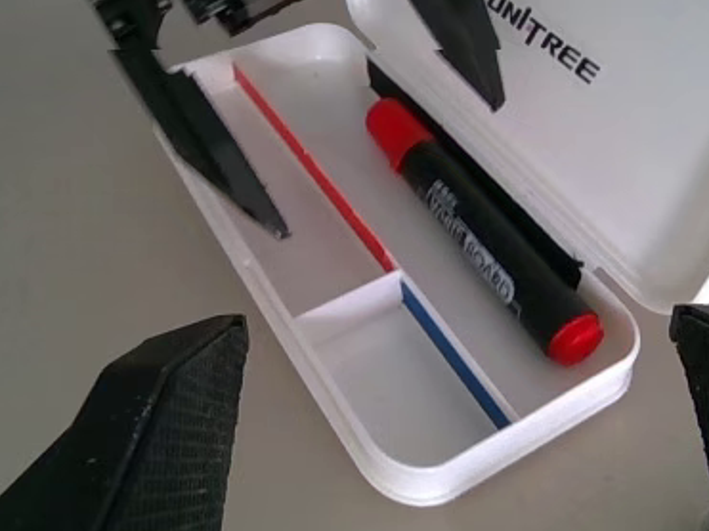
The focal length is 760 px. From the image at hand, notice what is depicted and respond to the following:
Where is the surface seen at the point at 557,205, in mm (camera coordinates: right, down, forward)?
(66, -20, 242)

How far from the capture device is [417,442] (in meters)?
0.213

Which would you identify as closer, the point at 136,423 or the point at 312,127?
the point at 136,423

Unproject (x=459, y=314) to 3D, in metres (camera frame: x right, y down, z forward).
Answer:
(0.034, 0.016, 0.238)

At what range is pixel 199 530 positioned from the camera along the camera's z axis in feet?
0.269

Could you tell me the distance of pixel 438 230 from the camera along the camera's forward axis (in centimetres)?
26.1

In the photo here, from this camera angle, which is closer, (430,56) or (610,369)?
(610,369)

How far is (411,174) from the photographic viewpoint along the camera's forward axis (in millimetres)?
268

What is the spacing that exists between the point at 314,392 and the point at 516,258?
7.4 centimetres

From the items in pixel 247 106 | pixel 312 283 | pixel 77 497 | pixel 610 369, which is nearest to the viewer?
pixel 77 497

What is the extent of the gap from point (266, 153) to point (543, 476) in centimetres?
16.2

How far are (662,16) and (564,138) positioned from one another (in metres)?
0.052

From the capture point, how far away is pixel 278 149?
0.296m

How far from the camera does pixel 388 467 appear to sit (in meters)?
0.192

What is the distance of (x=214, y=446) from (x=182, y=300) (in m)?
0.168

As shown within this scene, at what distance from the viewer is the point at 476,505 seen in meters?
0.199

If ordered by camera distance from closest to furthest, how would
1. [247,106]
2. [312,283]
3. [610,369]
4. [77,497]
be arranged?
[77,497]
[610,369]
[312,283]
[247,106]

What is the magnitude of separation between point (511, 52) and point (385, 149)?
0.062 meters

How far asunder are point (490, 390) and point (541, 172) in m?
0.079

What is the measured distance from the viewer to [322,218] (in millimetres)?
273

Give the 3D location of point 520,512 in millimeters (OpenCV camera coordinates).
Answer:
(44, 66, 196)

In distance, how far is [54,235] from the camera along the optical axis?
275mm
